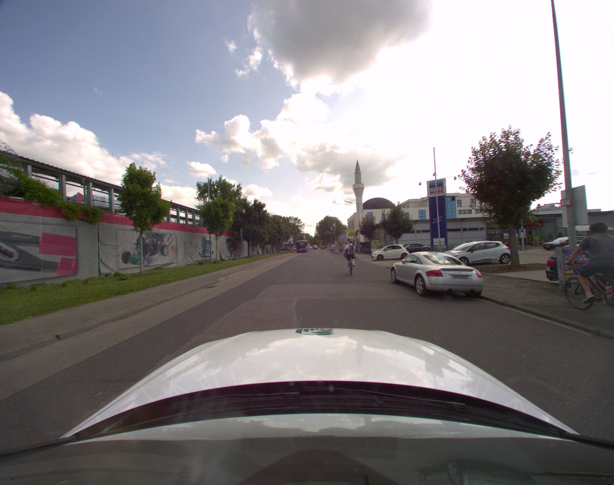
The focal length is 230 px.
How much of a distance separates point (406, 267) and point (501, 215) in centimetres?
755

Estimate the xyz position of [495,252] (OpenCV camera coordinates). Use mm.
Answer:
(11162, 698, 13886)

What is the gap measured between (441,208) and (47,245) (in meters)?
23.0

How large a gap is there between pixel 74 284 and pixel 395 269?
50.3 ft

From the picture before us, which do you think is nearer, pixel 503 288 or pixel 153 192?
pixel 503 288

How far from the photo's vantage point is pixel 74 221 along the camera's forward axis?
12.3 m

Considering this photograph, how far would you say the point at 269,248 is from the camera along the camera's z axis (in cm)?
5906

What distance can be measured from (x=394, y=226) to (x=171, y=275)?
24.2 meters

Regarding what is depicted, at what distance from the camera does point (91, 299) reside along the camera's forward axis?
8107 millimetres

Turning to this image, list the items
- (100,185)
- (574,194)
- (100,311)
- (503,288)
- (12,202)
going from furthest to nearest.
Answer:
(100,185) > (12,202) > (503,288) > (100,311) > (574,194)

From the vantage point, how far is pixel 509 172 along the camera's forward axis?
426 inches

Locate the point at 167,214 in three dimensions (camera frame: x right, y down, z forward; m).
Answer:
(-9.39, -1.74, 14.98)

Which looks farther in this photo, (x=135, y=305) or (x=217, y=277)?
(x=217, y=277)

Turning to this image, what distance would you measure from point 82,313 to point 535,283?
14150mm

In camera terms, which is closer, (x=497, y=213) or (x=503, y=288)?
(x=503, y=288)

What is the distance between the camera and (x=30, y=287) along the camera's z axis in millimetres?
10238

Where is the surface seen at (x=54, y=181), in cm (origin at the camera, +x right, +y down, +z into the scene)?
(-1525, -347, 1366)

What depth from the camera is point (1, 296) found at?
8.77 m

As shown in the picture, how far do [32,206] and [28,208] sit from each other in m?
0.18

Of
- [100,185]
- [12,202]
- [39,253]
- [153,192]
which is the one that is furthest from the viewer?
[100,185]

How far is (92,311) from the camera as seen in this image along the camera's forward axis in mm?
6980

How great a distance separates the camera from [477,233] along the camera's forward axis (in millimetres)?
37238

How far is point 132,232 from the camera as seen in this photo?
1646 cm
